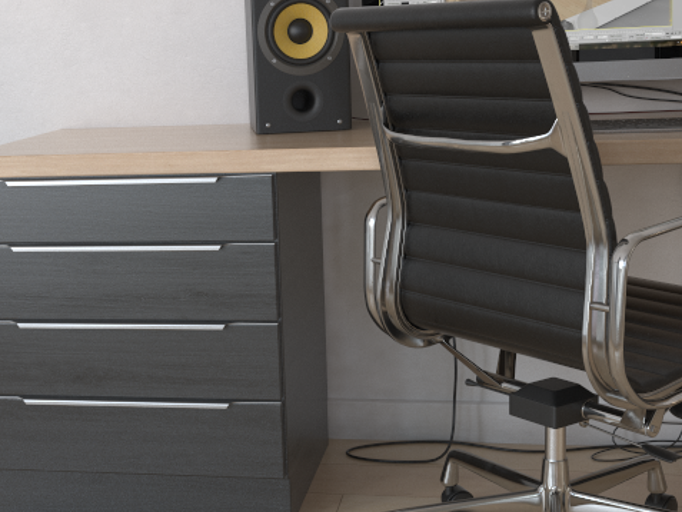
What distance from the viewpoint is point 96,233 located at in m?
2.38

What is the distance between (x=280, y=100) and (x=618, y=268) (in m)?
1.00

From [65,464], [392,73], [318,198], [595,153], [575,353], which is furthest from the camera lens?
[318,198]

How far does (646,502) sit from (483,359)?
0.58 m

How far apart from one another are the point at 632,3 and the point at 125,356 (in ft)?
4.05

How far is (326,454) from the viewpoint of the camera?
2.91 m

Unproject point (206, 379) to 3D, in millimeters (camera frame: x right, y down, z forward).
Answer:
(-258, 237, 2411)

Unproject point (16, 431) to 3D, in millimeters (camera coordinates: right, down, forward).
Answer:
(-649, 351, 2487)

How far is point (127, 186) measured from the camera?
236cm

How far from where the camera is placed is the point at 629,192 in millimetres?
2827

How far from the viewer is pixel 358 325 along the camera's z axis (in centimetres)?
297

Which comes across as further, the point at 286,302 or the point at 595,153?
the point at 286,302

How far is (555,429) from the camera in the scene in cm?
218

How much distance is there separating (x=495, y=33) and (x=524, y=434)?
4.34ft

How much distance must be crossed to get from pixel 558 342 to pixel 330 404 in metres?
1.12

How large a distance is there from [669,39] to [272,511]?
4.04 feet

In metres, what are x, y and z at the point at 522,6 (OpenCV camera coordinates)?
(0.24, -0.33, 1.74)

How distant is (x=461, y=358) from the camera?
2.32 meters

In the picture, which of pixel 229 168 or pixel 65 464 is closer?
pixel 229 168

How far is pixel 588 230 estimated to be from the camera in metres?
1.85

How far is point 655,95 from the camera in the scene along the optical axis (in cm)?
278

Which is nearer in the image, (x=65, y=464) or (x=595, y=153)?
(x=595, y=153)

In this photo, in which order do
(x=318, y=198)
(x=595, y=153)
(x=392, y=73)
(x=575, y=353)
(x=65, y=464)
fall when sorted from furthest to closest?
(x=318, y=198) > (x=65, y=464) > (x=392, y=73) > (x=575, y=353) > (x=595, y=153)
